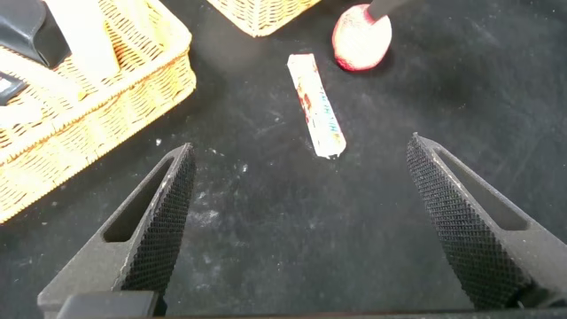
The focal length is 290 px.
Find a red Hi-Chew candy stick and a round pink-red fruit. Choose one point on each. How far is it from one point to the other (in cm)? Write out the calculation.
Red Hi-Chew candy stick: pixel (316, 101), depth ≈ 31.1 cm
Round pink-red fruit: pixel (362, 37), depth ≈ 31.6 cm
Offset in the image plane ≈ 8.9 cm
Depth offset = 31.6 − 31.1 = 0.5 cm
Straight-line distance = √(offset in the image plane² + depth offset²) = √(8.9² + 0.5²) = 8.9 cm
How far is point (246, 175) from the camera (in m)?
0.287
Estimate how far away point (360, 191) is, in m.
0.294
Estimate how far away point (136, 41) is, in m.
0.330
